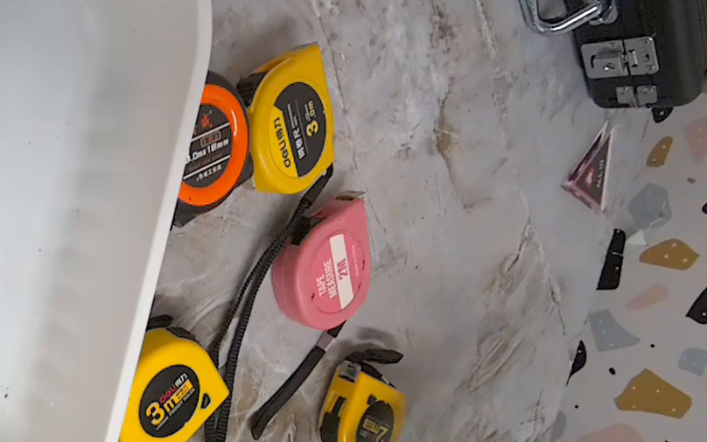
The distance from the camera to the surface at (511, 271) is 51 cm.
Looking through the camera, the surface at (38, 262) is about 22 cm away.
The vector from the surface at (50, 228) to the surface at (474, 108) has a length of 29 cm.
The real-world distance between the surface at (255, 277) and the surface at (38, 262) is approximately 12 cm.
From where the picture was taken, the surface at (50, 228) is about 23 cm away.
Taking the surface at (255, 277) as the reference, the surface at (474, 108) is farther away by 12 cm.
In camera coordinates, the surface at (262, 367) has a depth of 33 cm.
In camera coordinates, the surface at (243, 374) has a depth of 32 cm.
